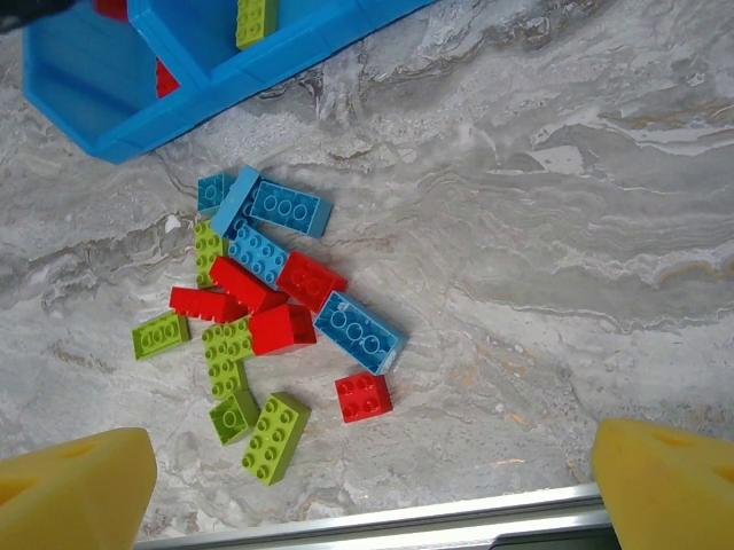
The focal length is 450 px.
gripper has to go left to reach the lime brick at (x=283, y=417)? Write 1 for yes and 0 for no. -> 1
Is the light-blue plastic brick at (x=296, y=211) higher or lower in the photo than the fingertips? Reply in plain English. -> The light-blue plastic brick at (x=296, y=211) is higher in the photo.
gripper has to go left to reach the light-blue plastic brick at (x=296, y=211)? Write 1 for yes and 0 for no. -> 1
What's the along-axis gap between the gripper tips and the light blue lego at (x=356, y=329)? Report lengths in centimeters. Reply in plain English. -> The remaining forward travel before the fingers are even with the light blue lego at (x=356, y=329) is 21.2 cm.
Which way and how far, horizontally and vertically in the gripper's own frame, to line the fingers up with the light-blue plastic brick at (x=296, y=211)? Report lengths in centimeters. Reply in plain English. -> The alignment correction needed for the light-blue plastic brick at (x=296, y=211) in gripper coordinates is 5.8 cm left and 3.5 cm down.
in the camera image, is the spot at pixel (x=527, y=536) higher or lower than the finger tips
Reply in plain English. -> In the camera image, the spot at pixel (x=527, y=536) appears lower than the finger tips.
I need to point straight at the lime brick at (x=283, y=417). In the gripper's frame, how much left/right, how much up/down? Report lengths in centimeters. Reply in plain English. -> To center the lime brick at (x=283, y=417) on the tool axis, the gripper moves 6.5 cm left and 17.3 cm down.
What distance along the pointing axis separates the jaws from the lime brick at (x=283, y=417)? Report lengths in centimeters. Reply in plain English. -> Moving straight along its axis, the tool tip reaches the level of the lime brick at (x=283, y=417) after 19.5 cm.
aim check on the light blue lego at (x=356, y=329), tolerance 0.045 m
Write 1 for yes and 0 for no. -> 0
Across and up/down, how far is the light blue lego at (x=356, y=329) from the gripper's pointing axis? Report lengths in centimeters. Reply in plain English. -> In gripper coordinates, pointing the fingers straight at the light blue lego at (x=356, y=329) calls for a shift of 0.9 cm left and 10.4 cm down.
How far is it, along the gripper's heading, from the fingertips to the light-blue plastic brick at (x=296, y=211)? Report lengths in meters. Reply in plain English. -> Along the tool axis, the light-blue plastic brick at (x=296, y=211) sits beyond the tool tip by 0.280 m.
